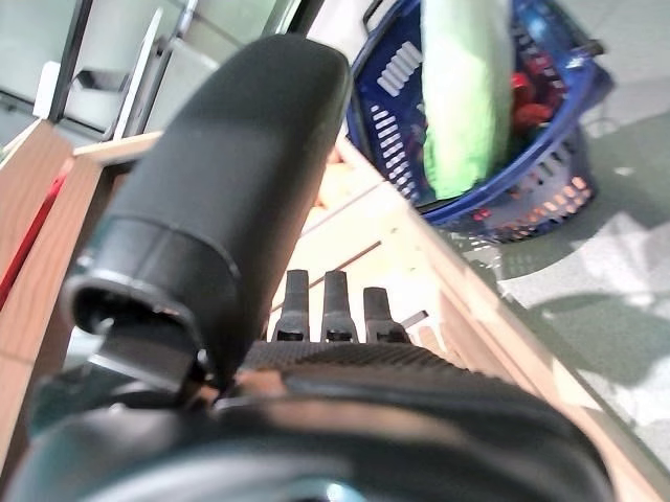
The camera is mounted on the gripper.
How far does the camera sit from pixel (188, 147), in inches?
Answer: ~2.2 inches
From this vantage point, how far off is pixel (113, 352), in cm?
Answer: ~4.8 centimeters
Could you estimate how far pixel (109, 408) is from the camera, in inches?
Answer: ~1.9 inches
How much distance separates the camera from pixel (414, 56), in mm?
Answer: ~649 millimeters
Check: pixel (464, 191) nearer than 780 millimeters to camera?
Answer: yes
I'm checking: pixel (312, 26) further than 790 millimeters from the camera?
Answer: yes
